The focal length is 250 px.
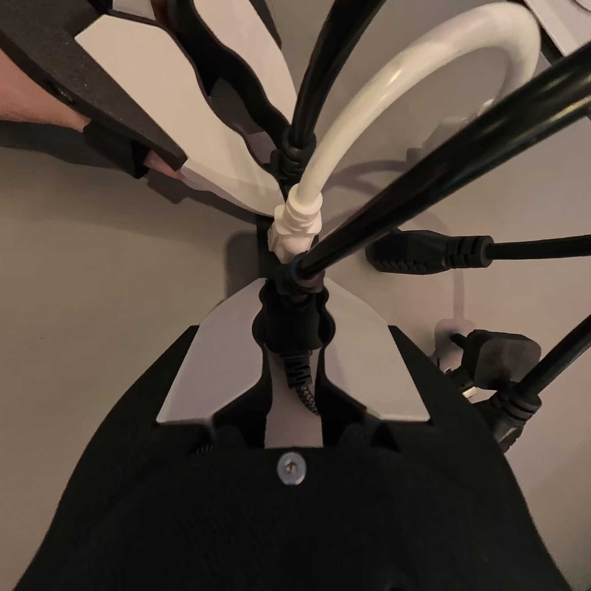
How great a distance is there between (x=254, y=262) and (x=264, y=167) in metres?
0.070

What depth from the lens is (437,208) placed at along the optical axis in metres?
0.195

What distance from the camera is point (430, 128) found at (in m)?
0.201

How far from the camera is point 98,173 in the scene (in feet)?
0.538

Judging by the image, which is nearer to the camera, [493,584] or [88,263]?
[493,584]

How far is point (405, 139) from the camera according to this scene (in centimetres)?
19.7

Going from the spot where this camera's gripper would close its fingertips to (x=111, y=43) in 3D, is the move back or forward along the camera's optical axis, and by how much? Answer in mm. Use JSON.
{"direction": "back", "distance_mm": 67}

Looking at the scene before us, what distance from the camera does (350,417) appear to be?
68 mm

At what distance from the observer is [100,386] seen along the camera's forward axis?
153mm

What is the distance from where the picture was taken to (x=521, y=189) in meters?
0.207

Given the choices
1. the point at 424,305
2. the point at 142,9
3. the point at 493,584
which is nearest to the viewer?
the point at 493,584

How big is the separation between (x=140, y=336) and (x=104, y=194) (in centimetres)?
9.7

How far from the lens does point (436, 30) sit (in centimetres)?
6.1

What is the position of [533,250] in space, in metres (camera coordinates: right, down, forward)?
(0.108, -0.021, 0.112)

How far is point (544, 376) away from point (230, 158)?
0.601ft

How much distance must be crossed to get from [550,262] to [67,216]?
36.0cm

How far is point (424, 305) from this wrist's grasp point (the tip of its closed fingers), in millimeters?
107

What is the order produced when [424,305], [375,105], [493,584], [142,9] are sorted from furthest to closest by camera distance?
[424,305], [142,9], [375,105], [493,584]

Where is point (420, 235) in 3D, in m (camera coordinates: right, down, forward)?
(0.074, -0.036, 0.147)

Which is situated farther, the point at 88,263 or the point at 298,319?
the point at 88,263

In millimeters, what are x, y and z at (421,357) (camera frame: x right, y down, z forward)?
(41, 20, 81)

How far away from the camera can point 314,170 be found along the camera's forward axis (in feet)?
0.267

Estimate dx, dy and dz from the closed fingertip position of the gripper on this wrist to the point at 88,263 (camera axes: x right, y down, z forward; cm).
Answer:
(-13.1, -1.4, 1.3)

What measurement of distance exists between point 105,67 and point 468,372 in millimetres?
217

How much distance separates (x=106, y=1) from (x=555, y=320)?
31.6 centimetres

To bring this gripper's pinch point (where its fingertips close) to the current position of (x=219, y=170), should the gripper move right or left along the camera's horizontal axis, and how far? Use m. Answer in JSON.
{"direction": "left", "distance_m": 0.031}

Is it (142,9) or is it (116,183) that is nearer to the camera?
(142,9)
